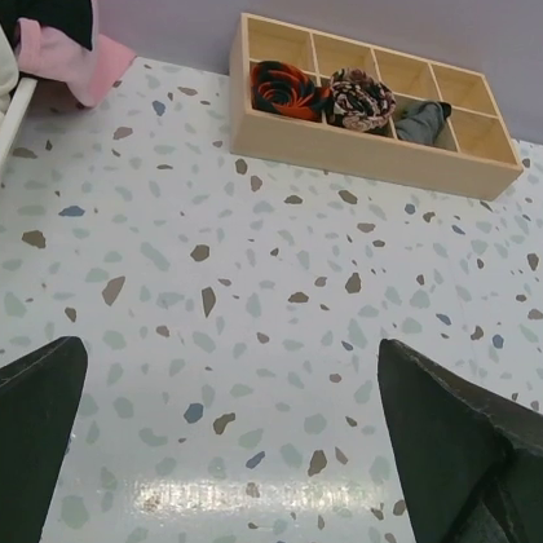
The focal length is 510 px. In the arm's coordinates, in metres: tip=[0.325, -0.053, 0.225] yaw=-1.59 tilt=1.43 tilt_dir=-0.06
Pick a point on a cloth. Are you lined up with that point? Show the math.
Cloth: pixel (285, 91)
Going straight down, the gripper lands at: (154, 485)
Gap right in the image ≈ 0.085 m
Gap up in the image ≈ 0.361 m
Image right, in the arm's axes = (cos(yaw), sin(yaw)) = (cos(-1.59), sin(-1.59)) = (-0.019, -1.000)
Image up, in the arm's axes = (-sin(yaw), cos(yaw)) = (1.000, -0.019)
Move = gap right · image right + gap up · image up = 0.085 · (-0.019, -1.000) + 0.361 · (1.000, -0.019) = (0.359, -0.092) m
Target = tip + move = (0.325, -0.053) + (0.359, -0.092) = (0.684, -0.145) m
Length of the move = √(0.359² + (-0.092)²) = 0.371 m
Lined up (within 0.02 m)? 0.371 ≥ 0.02, so no
